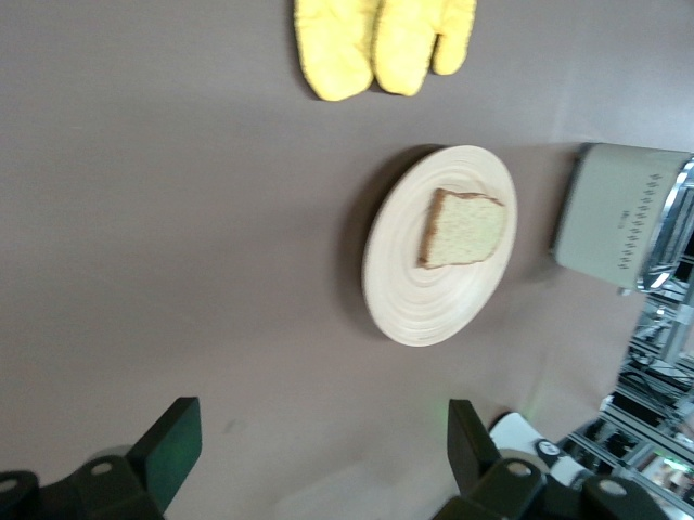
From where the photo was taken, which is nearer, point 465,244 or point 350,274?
point 350,274

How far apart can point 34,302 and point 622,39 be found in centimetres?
97.5

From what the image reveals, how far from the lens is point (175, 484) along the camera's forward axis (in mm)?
129

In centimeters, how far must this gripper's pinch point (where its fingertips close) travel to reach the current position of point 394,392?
57.6

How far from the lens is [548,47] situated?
646 millimetres

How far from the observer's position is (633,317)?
1.31m

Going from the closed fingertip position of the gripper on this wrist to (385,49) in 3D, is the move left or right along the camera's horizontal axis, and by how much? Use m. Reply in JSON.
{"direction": "right", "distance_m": 0.048}

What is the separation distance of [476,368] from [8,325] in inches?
29.62

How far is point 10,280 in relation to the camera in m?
0.35

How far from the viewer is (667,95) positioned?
937mm

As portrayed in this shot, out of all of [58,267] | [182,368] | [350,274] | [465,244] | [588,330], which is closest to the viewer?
[58,267]

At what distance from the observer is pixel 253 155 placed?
43.5 cm

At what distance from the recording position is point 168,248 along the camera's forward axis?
0.42 m

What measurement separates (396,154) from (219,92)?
23.7 cm

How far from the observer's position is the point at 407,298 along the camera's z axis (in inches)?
24.30

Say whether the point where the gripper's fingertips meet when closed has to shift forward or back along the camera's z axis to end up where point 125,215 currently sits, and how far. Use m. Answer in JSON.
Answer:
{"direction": "forward", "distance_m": 0.220}

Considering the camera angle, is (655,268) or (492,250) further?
(655,268)

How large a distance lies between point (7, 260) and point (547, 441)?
1009 mm

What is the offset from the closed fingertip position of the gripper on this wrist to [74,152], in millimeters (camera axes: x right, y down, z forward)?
(-219, -156, 181)

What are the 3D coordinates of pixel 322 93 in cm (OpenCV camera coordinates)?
(-2.9, -17.8, 43.6)

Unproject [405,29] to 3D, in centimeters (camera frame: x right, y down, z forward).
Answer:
(5.9, -25.4, 45.1)

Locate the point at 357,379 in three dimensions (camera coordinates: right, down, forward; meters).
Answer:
(0.011, 0.177, 0.647)

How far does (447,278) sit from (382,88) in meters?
0.31

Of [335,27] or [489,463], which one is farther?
[335,27]

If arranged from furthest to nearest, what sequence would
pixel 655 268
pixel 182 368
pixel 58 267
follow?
pixel 655 268
pixel 182 368
pixel 58 267

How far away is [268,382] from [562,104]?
2.167ft

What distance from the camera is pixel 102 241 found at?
38.0cm
